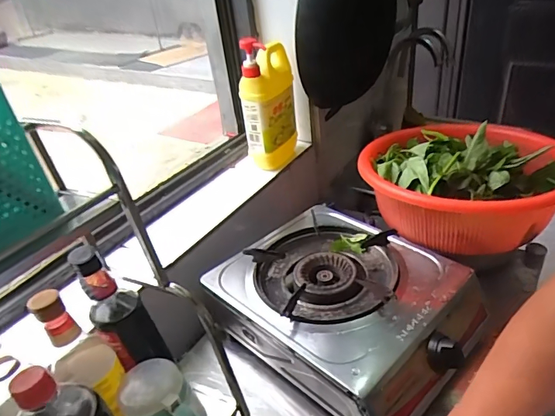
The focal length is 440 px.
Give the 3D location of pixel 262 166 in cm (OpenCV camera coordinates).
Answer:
(-3.0, -8.6, 93.3)

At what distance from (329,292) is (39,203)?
39.8cm

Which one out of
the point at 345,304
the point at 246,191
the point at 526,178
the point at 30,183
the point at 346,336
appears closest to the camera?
the point at 30,183

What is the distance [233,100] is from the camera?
106.4 cm

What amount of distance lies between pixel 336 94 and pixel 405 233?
1.427 feet

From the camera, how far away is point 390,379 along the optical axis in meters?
0.535

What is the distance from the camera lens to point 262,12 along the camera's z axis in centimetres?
96.0

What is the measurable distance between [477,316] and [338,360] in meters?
0.239

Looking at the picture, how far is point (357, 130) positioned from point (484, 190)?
0.570 m

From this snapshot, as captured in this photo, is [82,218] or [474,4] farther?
[474,4]

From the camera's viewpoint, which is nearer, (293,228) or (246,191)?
(293,228)

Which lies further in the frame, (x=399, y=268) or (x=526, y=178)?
(x=526, y=178)

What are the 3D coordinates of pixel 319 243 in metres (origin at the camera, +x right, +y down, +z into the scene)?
(0.076, 0.063, 0.768)

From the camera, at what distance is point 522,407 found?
322mm

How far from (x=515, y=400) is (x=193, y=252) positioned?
20.81 inches

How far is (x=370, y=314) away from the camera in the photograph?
60.0cm

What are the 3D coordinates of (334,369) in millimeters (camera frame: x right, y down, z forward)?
(71, 201, 532)

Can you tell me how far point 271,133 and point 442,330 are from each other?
1.602 feet

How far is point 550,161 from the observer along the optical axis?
75.7cm

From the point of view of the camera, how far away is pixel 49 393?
1.374 ft

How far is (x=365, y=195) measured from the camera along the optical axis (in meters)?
1.200

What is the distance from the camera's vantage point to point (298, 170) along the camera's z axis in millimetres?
983

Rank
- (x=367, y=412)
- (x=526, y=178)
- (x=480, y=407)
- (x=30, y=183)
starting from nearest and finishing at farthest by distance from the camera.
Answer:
(x=480, y=407) < (x=30, y=183) < (x=367, y=412) < (x=526, y=178)
